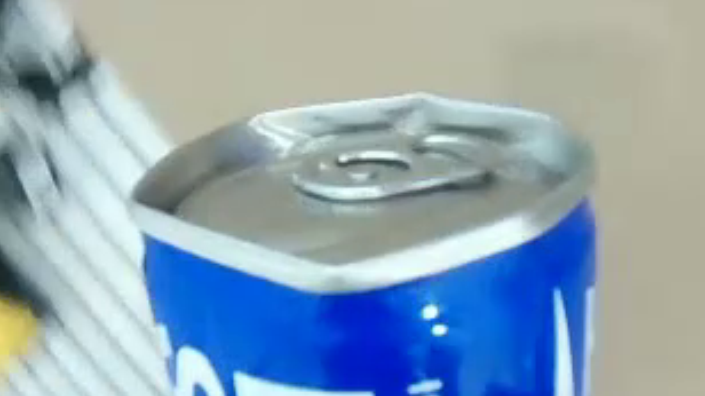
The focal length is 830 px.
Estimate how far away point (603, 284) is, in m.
0.296
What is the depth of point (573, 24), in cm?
27.3
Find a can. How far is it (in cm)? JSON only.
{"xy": [371, 266], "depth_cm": 7.2}
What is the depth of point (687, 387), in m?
0.293
